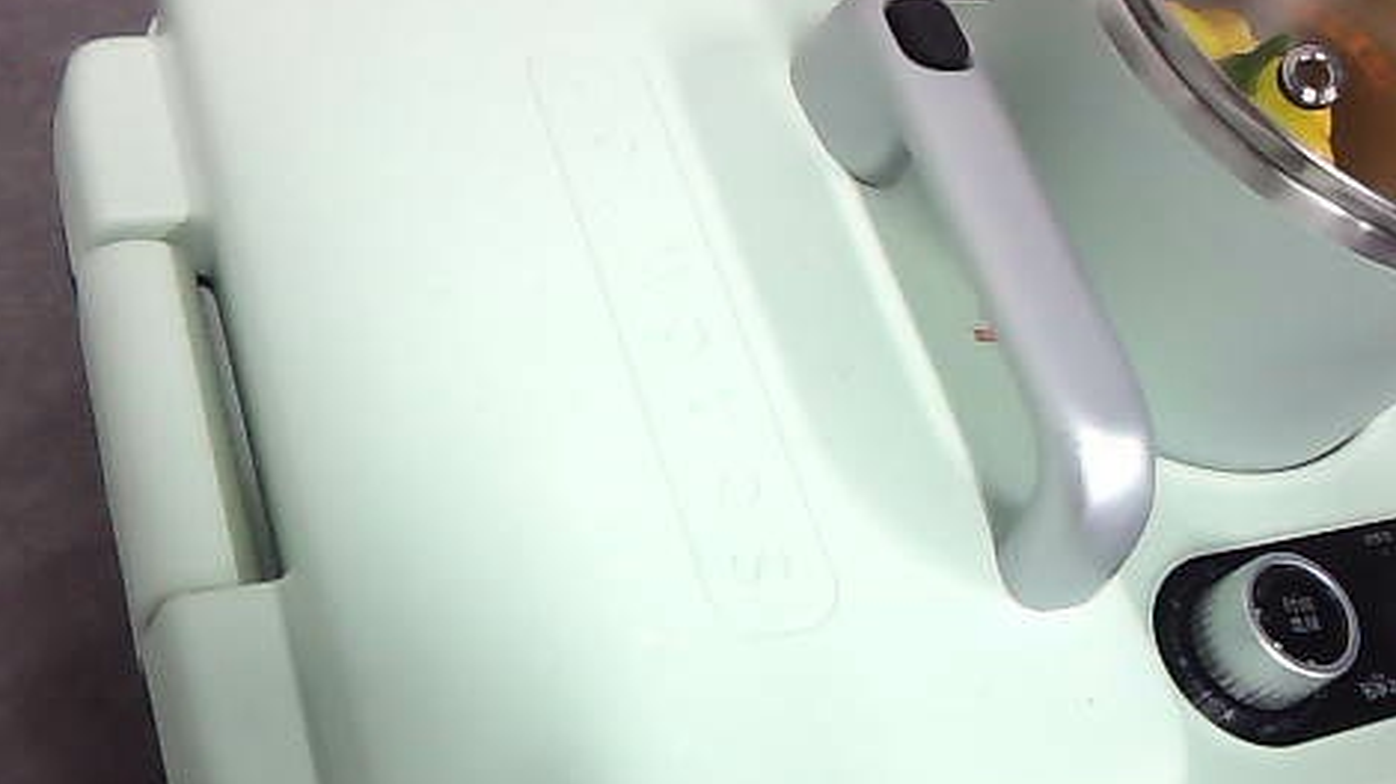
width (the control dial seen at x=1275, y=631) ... 4 cm
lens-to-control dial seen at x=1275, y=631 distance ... 31 cm
